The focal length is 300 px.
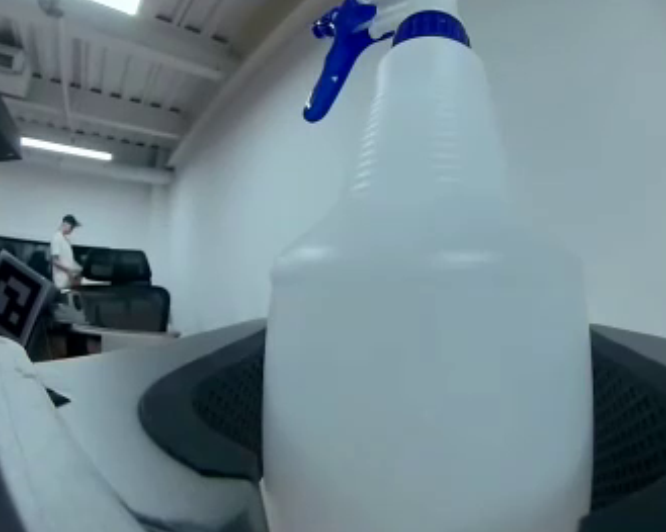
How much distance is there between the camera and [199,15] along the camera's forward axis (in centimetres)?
232.5

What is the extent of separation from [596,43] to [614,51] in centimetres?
6.9

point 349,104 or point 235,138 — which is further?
point 235,138

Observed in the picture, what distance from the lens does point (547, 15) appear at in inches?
24.17

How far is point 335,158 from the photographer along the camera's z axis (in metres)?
1.58

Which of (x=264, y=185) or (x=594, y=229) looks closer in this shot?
(x=594, y=229)

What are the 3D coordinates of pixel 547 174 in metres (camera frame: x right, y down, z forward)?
(0.636, -0.246, 0.731)

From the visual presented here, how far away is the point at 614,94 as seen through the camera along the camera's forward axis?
518 millimetres

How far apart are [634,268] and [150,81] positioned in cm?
493.2

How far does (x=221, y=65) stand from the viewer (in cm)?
279.6

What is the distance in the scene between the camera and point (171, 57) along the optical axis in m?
2.53

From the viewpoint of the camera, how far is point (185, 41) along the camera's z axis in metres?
2.54

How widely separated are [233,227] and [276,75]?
133.8 cm

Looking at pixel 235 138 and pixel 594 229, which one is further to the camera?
pixel 235 138

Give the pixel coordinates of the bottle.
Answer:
[426, 359]

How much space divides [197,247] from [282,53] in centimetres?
242.7

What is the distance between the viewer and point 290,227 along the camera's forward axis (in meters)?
1.97

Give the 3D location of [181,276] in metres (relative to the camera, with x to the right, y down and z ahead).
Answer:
(-2.128, 0.210, 4.442)
